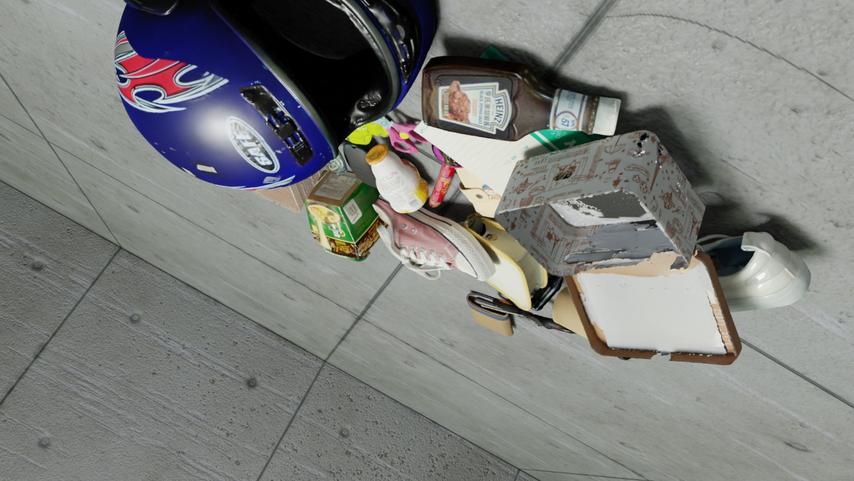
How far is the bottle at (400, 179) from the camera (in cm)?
87.2
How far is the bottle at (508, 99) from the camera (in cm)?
61.5
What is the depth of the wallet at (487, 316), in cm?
121.6
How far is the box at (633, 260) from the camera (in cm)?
66.1
